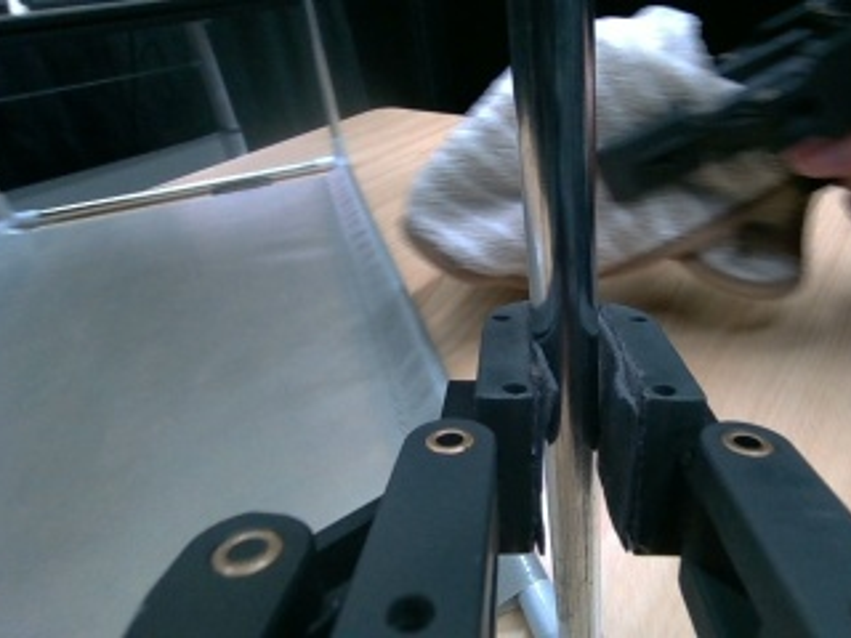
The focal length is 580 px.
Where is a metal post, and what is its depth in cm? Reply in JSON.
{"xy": [557, 142], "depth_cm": 7.8}
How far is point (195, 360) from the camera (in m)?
0.288
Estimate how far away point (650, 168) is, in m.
0.216
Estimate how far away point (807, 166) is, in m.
0.196
